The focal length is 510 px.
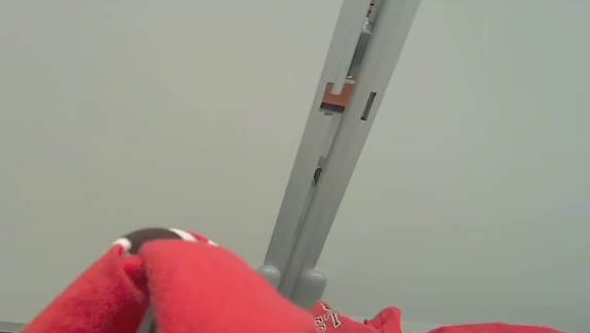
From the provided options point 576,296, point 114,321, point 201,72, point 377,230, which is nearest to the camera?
point 114,321

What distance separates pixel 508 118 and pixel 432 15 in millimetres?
177

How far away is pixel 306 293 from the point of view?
2.442 ft

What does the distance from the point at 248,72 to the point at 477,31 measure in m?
0.27

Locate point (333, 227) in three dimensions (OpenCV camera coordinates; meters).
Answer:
(0.053, 0.088, 0.728)

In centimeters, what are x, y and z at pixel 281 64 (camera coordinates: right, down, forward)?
(-1.8, -11.8, 62.2)

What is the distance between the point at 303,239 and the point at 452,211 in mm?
210

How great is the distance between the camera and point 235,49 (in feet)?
1.97

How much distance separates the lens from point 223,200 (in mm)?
668

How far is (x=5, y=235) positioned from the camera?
23.86 inches

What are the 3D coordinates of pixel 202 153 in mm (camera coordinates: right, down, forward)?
(-116, -17, 637)

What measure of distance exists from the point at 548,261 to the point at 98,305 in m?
0.86

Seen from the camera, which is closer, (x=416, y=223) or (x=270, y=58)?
(x=270, y=58)

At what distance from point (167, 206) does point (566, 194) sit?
0.56m

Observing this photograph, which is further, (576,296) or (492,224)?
(576,296)

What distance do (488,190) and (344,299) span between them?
0.818 ft

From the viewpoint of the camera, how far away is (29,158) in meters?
0.58

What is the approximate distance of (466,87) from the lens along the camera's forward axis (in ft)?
2.27

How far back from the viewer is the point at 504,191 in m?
0.77

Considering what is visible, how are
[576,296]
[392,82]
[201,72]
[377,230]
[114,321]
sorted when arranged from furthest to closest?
[576,296]
[377,230]
[392,82]
[201,72]
[114,321]

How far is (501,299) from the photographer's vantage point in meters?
0.85

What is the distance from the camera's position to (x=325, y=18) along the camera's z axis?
0.62 m

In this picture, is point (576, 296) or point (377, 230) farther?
point (576, 296)
